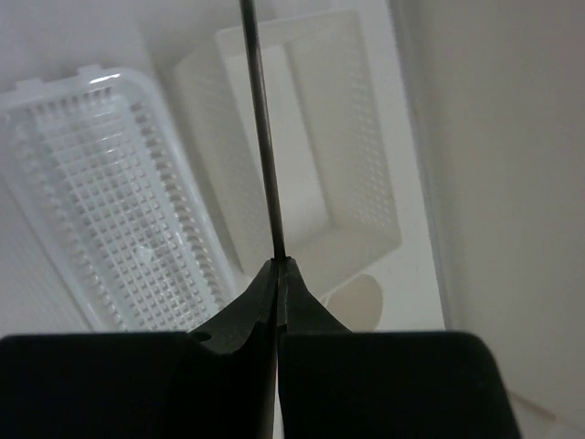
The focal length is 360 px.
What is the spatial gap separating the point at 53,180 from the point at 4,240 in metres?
0.052

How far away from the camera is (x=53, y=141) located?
0.254 m

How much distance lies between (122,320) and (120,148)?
0.141m

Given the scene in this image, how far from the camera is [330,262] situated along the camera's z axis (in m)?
0.334

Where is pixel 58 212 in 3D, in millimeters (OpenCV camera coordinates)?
(-173, -7, 264)

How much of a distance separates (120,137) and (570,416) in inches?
25.10

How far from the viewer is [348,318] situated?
0.370 metres

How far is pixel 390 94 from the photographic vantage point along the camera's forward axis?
1.391 ft

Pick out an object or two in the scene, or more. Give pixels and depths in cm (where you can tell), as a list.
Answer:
- thin dark chopstick (260, 137)
- cream cup (352, 305): 37.4 cm
- box (366, 228): 35.9 cm
- mesh basket (119, 201)

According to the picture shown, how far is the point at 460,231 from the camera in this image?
50.6cm

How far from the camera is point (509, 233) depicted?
0.443 m

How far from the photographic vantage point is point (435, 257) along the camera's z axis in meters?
0.525

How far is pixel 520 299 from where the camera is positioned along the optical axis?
1.540ft

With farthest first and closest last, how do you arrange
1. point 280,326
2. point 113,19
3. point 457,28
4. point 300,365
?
point 457,28 → point 113,19 → point 280,326 → point 300,365

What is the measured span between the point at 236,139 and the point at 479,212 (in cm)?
35.6

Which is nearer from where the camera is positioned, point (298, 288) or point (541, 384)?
point (298, 288)

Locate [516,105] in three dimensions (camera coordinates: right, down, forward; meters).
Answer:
(0.233, -0.122, 0.373)

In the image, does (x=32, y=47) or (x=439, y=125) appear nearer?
(x=32, y=47)
